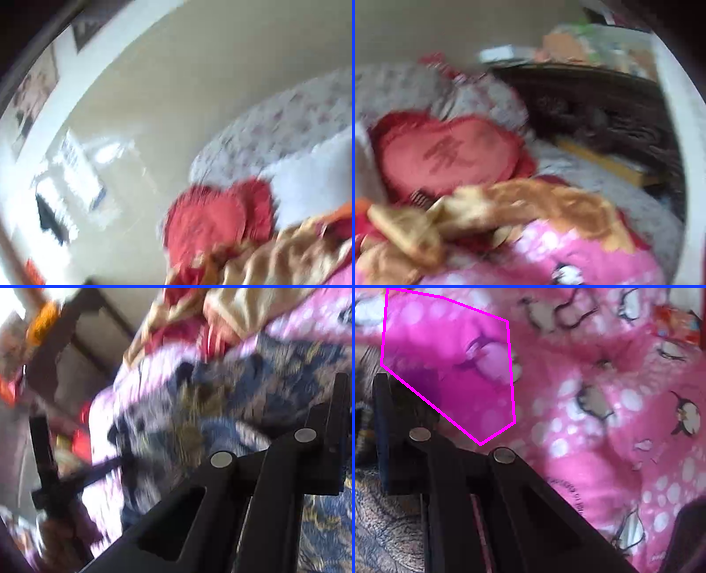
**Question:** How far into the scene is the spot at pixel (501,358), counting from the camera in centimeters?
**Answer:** About 18.2 cm from the camera.

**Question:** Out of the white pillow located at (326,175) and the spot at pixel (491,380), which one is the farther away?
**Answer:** The white pillow located at (326,175) is more distant.

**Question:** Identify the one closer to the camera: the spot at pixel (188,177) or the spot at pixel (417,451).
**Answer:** The spot at pixel (417,451), I think.

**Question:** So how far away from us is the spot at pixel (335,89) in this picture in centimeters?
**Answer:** That's 58.2 cm.

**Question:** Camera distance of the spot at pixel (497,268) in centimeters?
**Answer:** Roughly 30.4 cm from the viewpoint.

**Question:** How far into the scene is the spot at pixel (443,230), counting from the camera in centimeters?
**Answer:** That's 33.4 cm.

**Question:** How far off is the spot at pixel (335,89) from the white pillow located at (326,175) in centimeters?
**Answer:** They're about 31.3 cm apart.

